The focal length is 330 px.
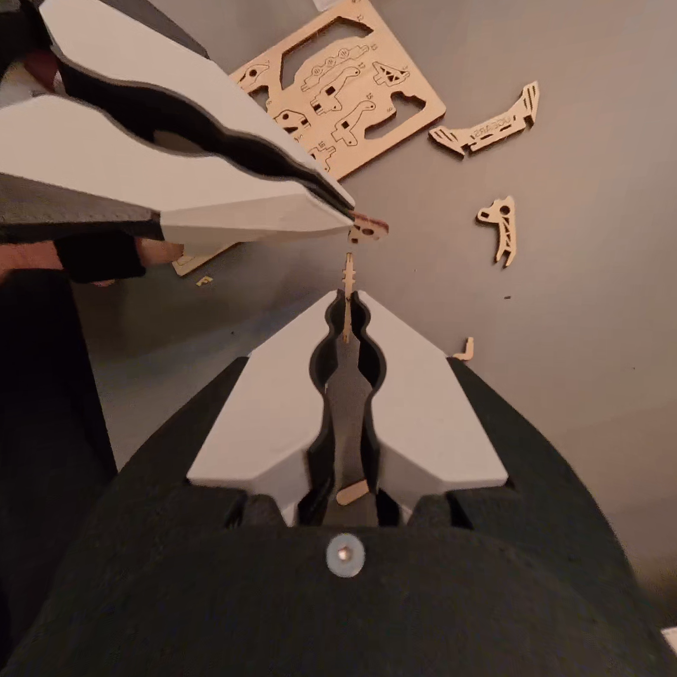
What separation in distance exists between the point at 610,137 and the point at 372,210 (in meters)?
0.121

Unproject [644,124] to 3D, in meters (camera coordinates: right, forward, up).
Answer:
(0.150, 0.153, 0.105)

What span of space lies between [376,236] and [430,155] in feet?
0.234

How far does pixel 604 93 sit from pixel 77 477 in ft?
1.110

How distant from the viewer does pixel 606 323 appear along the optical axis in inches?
5.91

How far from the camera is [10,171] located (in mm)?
81

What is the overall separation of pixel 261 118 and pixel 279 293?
8.4 cm

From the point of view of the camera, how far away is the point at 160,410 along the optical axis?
18.3cm

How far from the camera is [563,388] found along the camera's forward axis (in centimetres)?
15.1

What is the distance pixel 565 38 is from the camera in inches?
6.36

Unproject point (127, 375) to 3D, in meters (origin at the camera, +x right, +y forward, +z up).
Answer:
(-0.115, 0.188, -0.019)

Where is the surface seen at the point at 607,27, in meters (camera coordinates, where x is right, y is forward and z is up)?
(0.138, 0.158, 0.160)

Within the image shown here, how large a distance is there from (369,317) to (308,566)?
7.7 centimetres

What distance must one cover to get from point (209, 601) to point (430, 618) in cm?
2.9

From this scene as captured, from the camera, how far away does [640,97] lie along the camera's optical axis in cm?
15.4

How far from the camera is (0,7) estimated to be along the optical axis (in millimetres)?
85

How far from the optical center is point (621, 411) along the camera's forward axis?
147 millimetres

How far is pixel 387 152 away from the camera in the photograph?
0.173m
